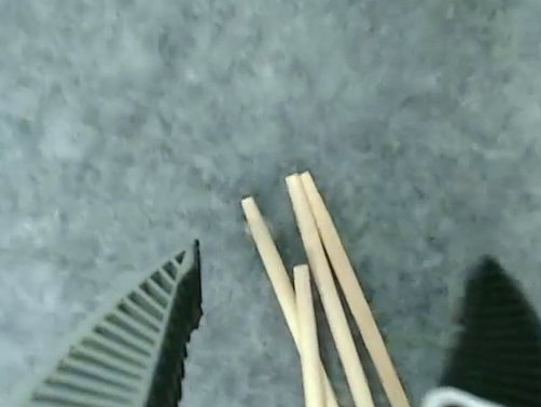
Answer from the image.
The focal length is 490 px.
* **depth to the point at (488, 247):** 163 millimetres.
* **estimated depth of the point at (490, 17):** 154 millimetres.
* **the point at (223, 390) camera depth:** 161 millimetres.
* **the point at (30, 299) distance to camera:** 150 millimetres.
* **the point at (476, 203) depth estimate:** 160 millimetres.
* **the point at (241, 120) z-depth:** 147 millimetres.
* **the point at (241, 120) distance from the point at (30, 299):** 85 millimetres.
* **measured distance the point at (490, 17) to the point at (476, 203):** 58 millimetres.
